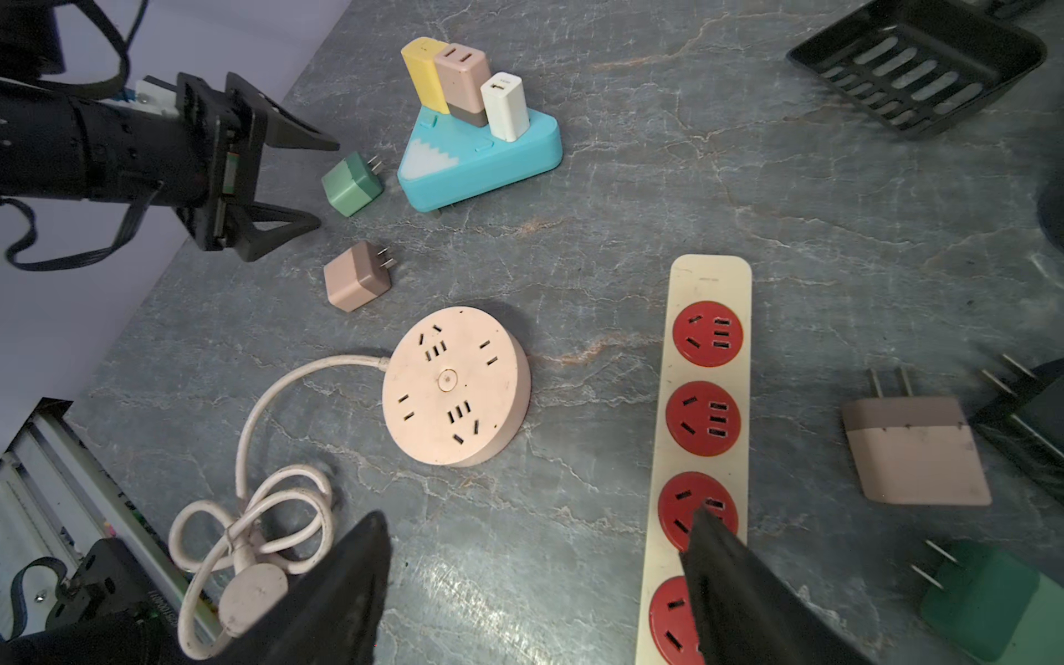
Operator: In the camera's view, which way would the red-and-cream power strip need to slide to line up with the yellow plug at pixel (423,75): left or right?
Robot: left
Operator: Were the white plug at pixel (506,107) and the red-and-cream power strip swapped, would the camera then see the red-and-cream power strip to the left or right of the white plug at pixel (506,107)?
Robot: left
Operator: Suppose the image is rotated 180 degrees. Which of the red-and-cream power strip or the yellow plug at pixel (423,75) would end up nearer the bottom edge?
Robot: the yellow plug
